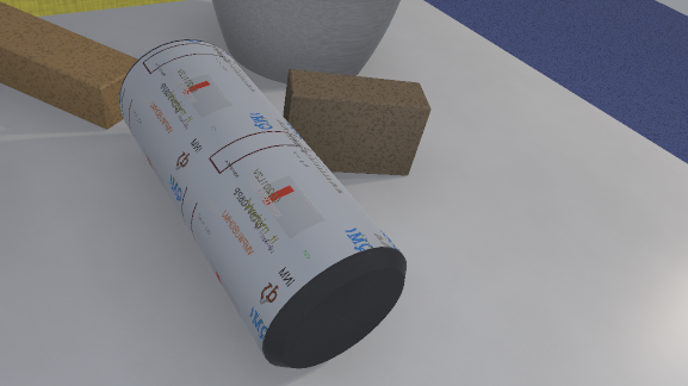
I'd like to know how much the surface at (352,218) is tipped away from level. 19°.
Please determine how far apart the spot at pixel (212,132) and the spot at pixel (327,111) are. 6.4 cm.
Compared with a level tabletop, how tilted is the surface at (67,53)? 0°.
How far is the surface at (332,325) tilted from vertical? 0°.
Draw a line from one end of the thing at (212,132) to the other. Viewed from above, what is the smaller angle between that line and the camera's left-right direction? 56°.
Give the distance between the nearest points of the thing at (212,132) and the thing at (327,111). 0.6 cm.
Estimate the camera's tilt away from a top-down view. 49°.
